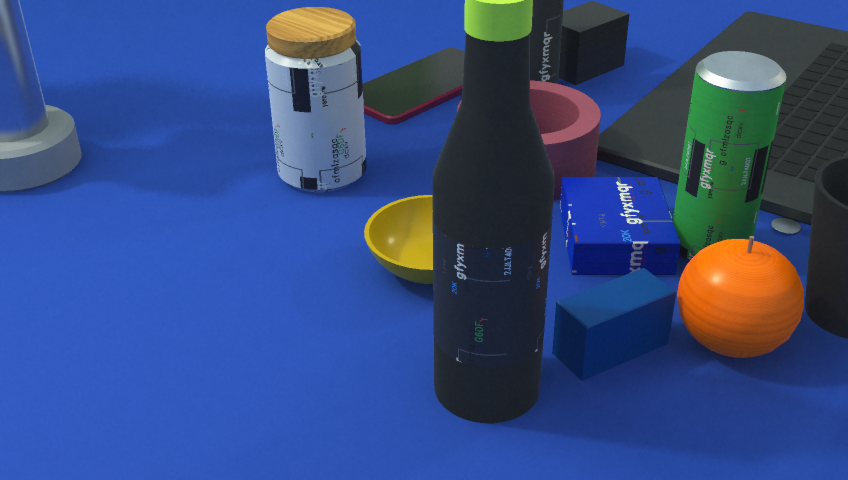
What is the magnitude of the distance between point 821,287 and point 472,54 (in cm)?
28.2

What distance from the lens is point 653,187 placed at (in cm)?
69.3

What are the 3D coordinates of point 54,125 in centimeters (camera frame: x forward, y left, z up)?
(76.3, 28.3, 8.8)

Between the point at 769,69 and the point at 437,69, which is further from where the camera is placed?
the point at 437,69

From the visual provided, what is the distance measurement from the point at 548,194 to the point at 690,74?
0.458 metres

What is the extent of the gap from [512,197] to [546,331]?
0.164m

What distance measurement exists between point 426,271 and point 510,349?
0.116 meters

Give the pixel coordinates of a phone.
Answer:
(415, 87)

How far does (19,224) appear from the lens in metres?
0.712

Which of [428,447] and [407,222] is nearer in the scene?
[428,447]

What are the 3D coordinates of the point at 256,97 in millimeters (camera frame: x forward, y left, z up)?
(880, 148, 126)

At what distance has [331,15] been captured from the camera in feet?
2.323

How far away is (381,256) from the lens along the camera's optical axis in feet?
2.052

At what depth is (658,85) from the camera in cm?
86.2

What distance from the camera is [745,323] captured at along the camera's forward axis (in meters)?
0.545

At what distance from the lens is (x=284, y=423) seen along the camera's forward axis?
542 mm

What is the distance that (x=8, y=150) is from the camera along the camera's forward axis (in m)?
0.731

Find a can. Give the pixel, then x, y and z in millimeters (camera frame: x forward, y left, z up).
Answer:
(726,148), at (604, -184, 56)

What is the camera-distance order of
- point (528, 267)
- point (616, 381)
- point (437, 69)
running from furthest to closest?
point (437, 69) → point (616, 381) → point (528, 267)
